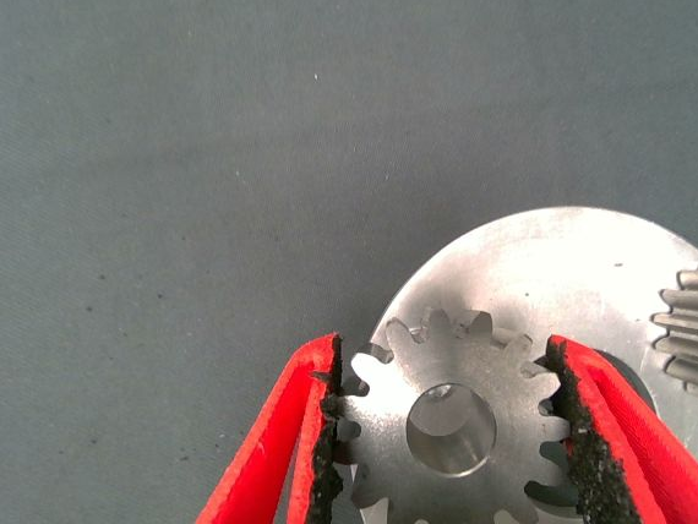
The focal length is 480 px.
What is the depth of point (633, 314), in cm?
15.3
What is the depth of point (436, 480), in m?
0.08
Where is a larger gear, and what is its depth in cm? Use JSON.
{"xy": [456, 425], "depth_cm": 9.0}
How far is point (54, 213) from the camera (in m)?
0.15
